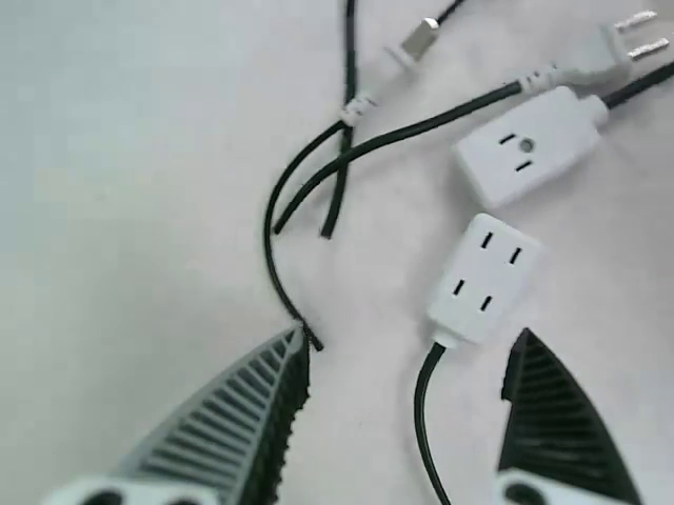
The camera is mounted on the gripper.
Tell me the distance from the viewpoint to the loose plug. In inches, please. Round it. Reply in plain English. It's about 7 in away.
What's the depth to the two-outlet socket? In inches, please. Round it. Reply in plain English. Approximately 8 in.
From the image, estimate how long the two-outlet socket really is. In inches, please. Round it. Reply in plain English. I make the two-outlet socket about 2 in.
